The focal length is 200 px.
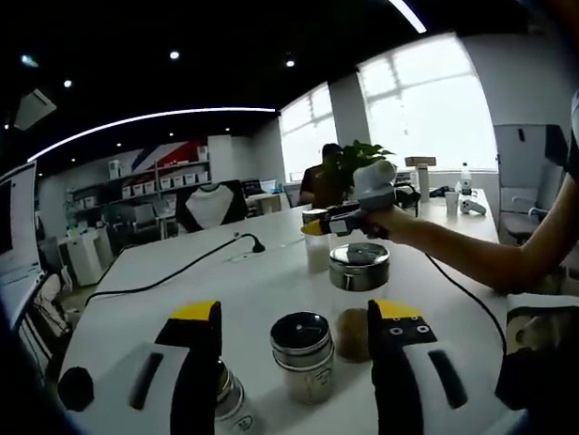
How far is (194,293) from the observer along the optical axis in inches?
13.91

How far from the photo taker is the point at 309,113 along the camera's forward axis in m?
3.44

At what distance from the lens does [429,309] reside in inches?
8.12

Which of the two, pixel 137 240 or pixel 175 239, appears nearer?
pixel 175 239

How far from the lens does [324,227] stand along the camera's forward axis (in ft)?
1.15

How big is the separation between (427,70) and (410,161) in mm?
1388

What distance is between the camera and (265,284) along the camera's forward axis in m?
0.38

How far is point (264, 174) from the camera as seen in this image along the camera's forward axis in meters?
5.22

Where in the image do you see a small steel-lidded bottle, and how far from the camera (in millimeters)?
(303,356), 107 millimeters

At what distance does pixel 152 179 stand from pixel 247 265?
5045 millimetres

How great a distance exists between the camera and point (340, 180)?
1.01 metres

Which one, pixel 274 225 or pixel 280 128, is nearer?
pixel 274 225

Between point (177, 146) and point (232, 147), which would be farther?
point (232, 147)

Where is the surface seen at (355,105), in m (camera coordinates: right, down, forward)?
(0.969, -1.672, 2.501)

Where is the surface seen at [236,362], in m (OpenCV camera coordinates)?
(-0.065, 0.170, 0.182)

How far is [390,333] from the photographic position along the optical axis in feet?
0.23

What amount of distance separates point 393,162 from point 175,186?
4625mm

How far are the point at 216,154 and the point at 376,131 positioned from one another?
158.30 inches
